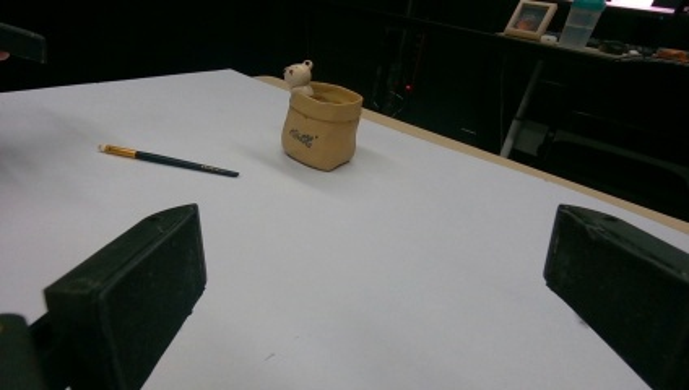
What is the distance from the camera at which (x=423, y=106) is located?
2040mm

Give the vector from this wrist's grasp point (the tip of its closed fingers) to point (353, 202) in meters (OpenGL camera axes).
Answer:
(0.000, -0.001, -0.230)

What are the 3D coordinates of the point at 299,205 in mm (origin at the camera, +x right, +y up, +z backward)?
(-41, -10, -327)

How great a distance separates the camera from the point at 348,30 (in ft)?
6.552

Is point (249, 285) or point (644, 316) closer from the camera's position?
point (644, 316)

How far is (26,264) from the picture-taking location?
228 mm

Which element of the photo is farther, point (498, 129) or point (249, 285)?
point (498, 129)

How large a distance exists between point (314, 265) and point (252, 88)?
1.457 ft

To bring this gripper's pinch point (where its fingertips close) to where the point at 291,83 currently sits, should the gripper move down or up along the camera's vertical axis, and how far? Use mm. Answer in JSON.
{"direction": "up", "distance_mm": 121}

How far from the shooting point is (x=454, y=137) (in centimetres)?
200.4

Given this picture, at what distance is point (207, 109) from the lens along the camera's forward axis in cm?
50.1

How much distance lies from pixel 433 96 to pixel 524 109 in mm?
572

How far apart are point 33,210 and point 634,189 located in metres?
1.279

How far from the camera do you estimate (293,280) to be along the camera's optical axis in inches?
9.69

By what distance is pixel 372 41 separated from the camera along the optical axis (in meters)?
1.942

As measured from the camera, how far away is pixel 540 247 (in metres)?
0.316

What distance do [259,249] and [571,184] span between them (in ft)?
1.481

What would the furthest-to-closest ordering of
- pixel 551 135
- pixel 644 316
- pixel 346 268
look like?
1. pixel 551 135
2. pixel 346 268
3. pixel 644 316

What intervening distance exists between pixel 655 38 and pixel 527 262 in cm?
171.2

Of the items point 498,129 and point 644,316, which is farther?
point 498,129

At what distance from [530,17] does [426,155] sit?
945mm

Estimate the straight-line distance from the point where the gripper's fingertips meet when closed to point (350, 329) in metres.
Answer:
0.130

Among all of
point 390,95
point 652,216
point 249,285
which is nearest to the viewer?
point 249,285

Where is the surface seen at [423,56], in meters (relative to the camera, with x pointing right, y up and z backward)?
(0.436, 0.759, -1.931)

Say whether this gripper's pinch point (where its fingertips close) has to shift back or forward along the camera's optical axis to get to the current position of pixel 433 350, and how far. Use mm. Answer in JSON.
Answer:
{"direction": "forward", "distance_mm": 100}

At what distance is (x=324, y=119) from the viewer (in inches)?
14.07

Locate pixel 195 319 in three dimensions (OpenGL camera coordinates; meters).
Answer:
(-0.088, -0.074, -0.209)
